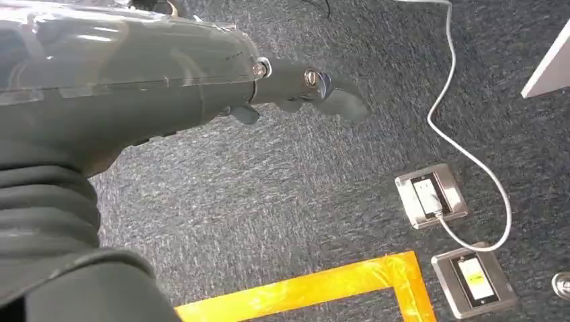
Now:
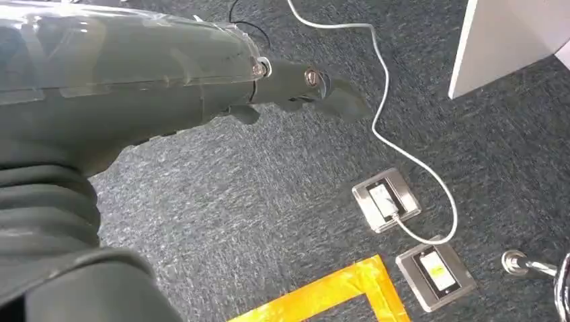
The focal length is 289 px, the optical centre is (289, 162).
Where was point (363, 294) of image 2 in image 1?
[391, 288]
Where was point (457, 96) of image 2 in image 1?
[532, 95]
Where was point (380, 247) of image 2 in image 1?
[416, 243]
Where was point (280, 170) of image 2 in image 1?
[322, 148]
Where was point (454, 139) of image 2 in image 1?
[519, 142]
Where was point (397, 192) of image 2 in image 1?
[444, 190]
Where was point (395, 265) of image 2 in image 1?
[430, 265]
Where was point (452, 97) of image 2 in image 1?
[525, 96]
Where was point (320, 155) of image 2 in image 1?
[366, 139]
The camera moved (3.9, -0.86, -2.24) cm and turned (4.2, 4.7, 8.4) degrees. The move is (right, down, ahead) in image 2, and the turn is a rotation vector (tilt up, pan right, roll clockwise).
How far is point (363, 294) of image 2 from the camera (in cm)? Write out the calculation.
Same point in image 1: (391, 288)
Lens distortion: small
With the camera's turn undone = (391, 288) rotated by (-4.2, -4.7, -8.4) degrees = (387, 295)
Disparity in x = 387 - 363 = 24 px
Pixels from centre = 387 - 289 = 98 px
Depth = (focal length · move right - pixels from centre · move ahead) / disparity = (289 · 3.9 - 98 · (-2.24)) / 24 = (1127.1 - (-219.52)) / 24 = 1346.62 / 24 = 56.1 cm
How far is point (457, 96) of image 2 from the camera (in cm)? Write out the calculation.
Same point in image 1: (532, 95)
Lens distortion: small
With the camera's turn undone = (532, 95) rotated by (-4.2, -4.7, -8.4) degrees = (481, 90)
Disparity in x = 481 - 457 = 24 px
Pixels from centre = 481 - 289 = 192 px
Depth = (focal length · move right - pixels from centre · move ahead) / disparity = (289 · 3.9 - 192 · (-2.24)) / 24 = (1127.1 - (-430.08)) / 24 = 1557.18 / 24 = 64.9 cm
